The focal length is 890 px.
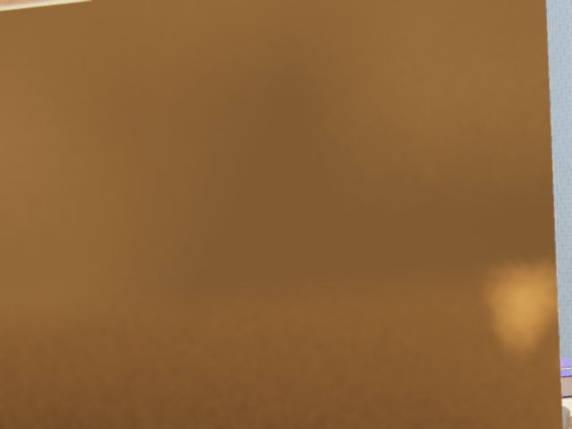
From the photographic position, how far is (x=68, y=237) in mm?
325

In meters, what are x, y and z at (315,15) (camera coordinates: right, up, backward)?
(0.009, 0.059, -0.267)

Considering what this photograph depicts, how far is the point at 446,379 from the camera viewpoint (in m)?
0.305

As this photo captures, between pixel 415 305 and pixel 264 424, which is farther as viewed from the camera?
pixel 264 424

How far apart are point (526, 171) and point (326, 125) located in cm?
6.2

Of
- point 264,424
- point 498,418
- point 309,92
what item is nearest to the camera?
point 309,92

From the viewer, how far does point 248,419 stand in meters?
0.335

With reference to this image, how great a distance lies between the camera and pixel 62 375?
0.353 metres

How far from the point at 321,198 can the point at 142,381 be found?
109mm

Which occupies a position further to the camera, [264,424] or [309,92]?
[264,424]

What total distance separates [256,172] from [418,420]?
0.105 metres

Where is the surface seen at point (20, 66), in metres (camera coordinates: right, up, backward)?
(-0.090, 0.050, -0.302)

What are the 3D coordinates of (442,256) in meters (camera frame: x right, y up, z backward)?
(0.050, -0.013, -0.287)

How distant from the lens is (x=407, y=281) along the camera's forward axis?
294 mm

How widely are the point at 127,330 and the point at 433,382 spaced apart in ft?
0.375

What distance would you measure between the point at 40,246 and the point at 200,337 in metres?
0.068

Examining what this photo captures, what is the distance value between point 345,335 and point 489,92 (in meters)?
0.099

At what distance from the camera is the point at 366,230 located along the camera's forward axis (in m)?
0.290

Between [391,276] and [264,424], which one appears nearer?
[391,276]

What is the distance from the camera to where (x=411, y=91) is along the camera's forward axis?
0.879 feet

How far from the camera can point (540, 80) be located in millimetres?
256

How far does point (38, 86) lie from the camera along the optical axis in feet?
0.993

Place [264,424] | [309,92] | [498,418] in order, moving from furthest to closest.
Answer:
[264,424] > [498,418] > [309,92]
